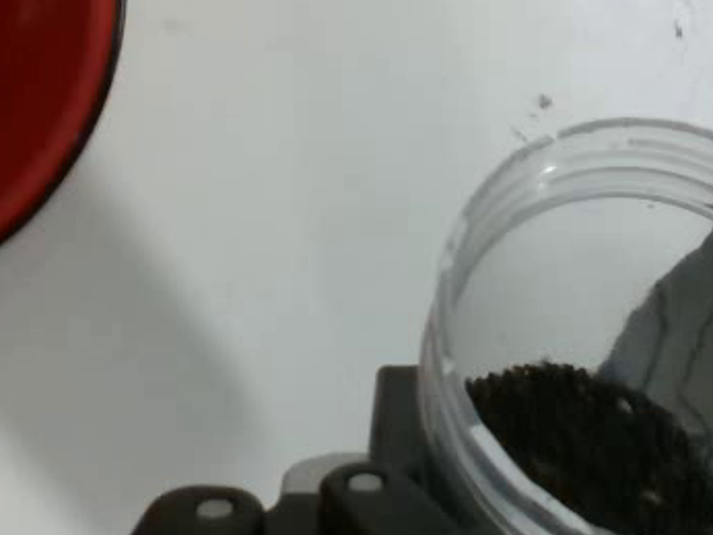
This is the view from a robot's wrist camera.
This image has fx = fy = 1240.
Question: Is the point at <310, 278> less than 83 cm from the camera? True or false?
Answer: true

